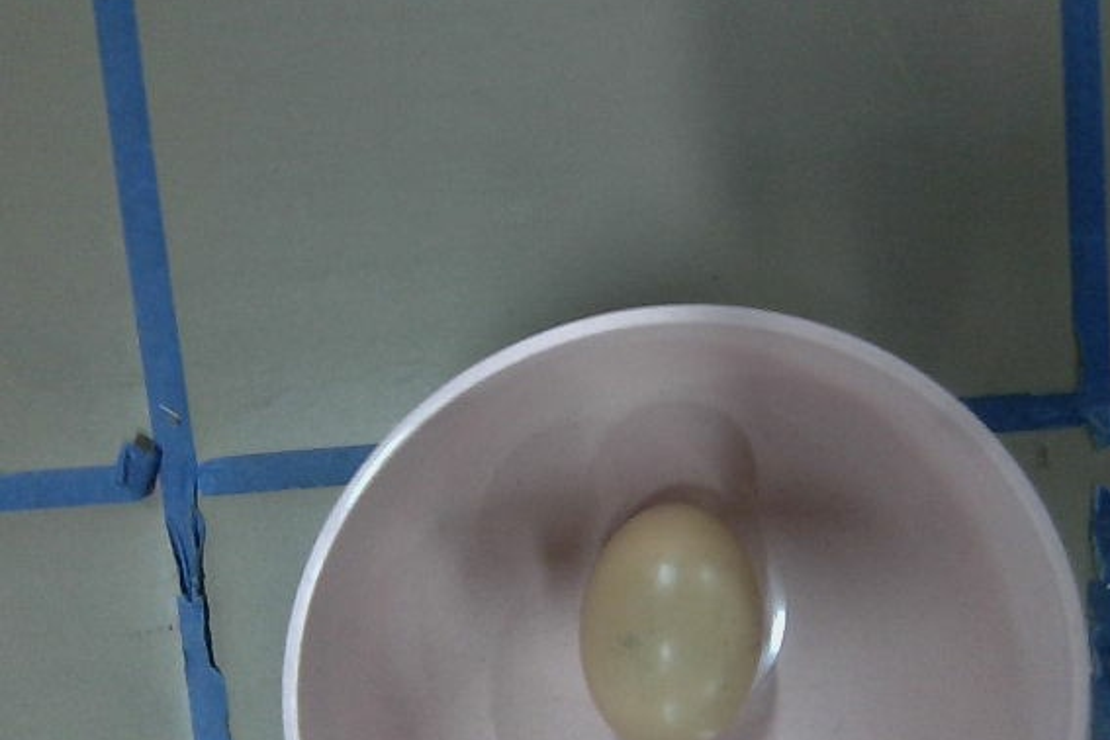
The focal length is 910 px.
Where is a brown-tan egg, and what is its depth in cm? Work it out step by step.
Pixel: (670, 625)
Endpoints: (580, 629), (760, 629)
Size in pixels = 760 − 580 = 180 px
Actual size ≈ 4.1 cm
Distance = focal length × actual size / size in pixels = 910 × 4.1 / 180 = 20.7 cm
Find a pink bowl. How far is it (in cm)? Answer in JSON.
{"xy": [923, 574], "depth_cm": 20.8}
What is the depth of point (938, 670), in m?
0.207
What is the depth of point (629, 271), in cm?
21.7
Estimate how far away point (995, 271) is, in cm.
21.7
